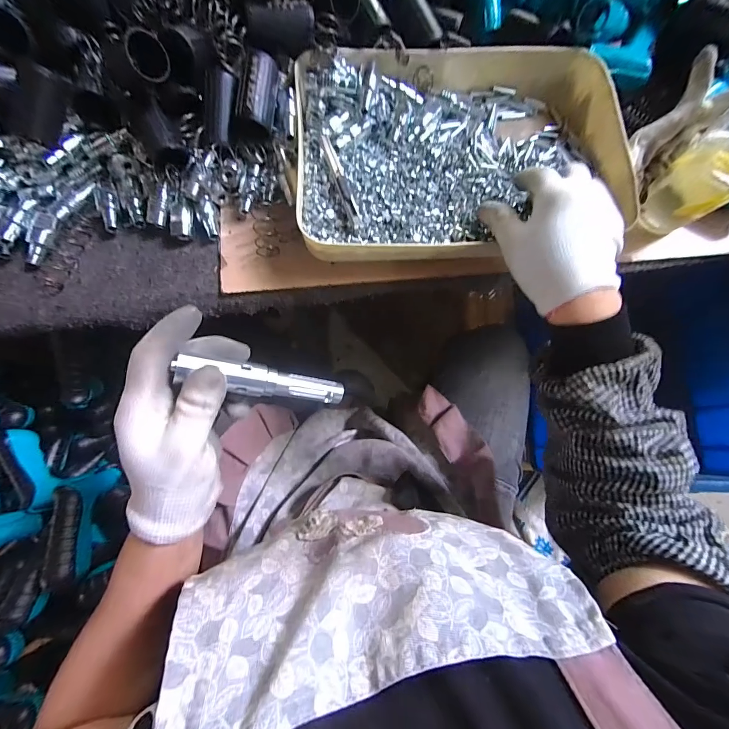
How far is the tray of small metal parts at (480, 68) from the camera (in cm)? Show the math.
Edges: (297, 156), (629, 150)
True size: about 34.5 cm
Size in the image = sqrt((629 - 297)^2 + (156 - 150)^2) = 332 px
Focal length: about 330 px
Distance from the camera = focal length * true size / size in the image = 330 * 34.5 / 332 = 34.3 cm
